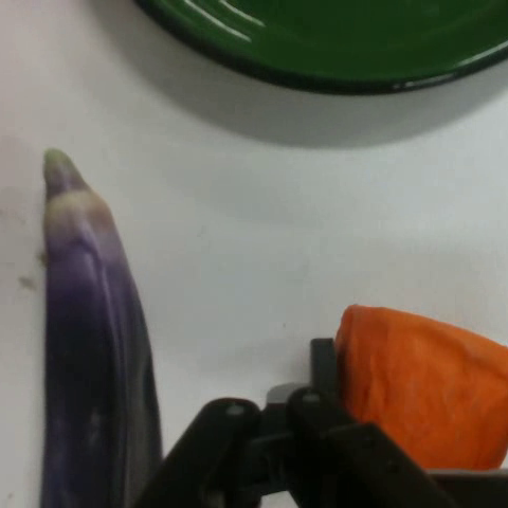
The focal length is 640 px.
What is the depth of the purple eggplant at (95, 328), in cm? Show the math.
Real size ~ 3.6 cm
Opposite edges: (45, 328), (146, 329)
Size in the image = sqrt((146 - 45)**2 + (329 - 328)**2) = 101 px
Depth = focal length * real size / size in the image = 640 * 3.6 / 101 = 22.8 cm
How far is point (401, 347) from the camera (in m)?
0.159
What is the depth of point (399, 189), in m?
0.257
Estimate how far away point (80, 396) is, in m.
0.217
